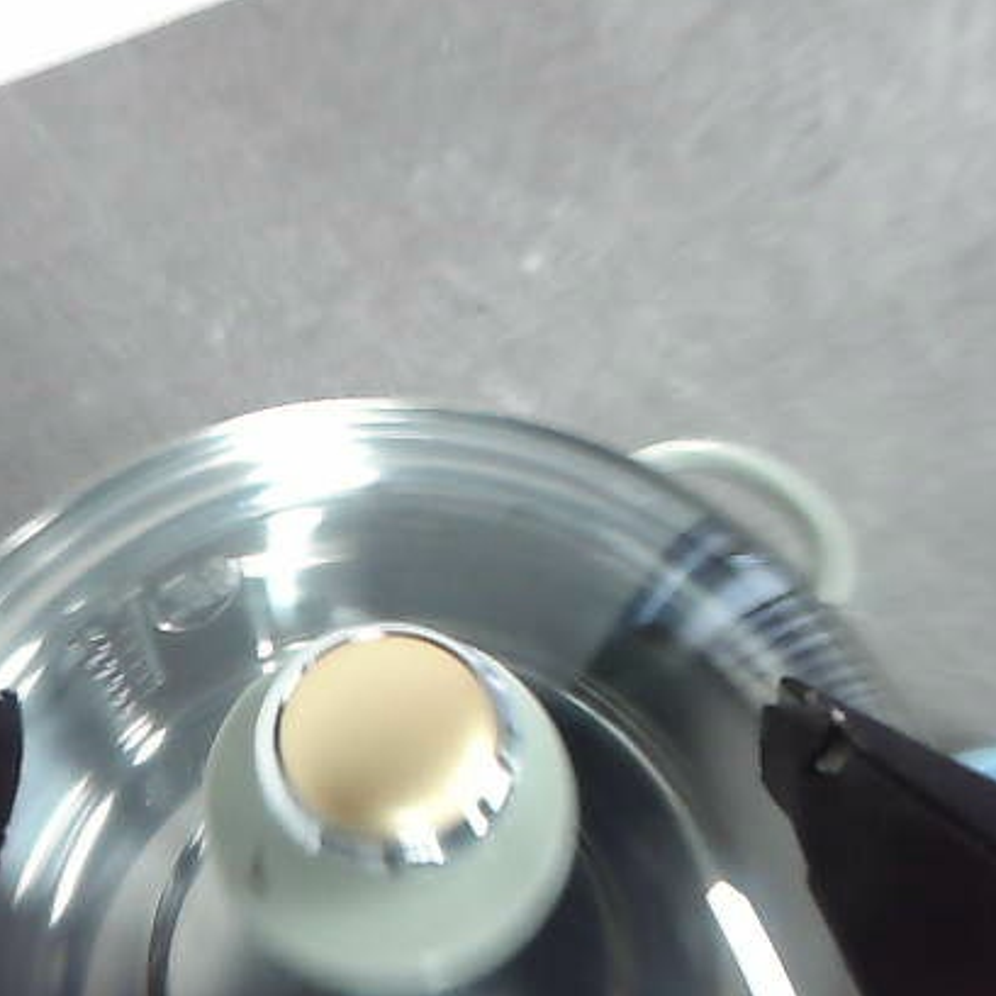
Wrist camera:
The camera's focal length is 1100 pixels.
fingertip distance (the knob) (centimeters): 5.7
